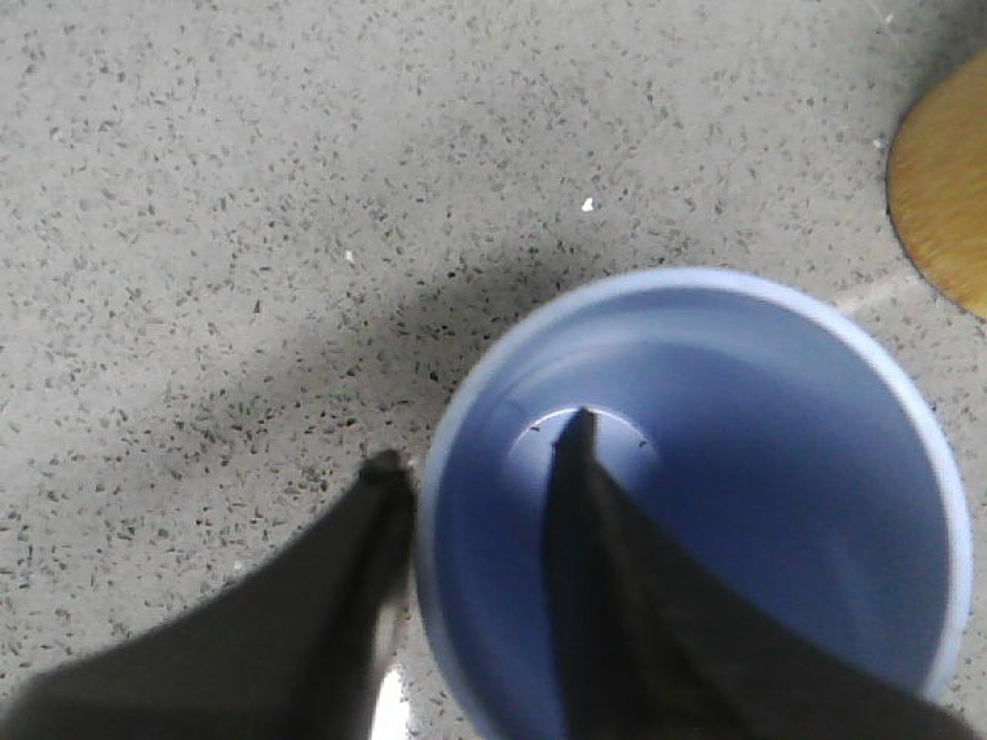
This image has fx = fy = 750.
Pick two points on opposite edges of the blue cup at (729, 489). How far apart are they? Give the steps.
Physical size ≈ 7.5 cm
Opposite edges: (420, 524), (955, 465)
Size in the image = √((955 − 420)² + (524 − 465)²) = 538 px
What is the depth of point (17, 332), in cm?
20.9
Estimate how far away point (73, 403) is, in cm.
20.7
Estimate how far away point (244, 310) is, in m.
0.212
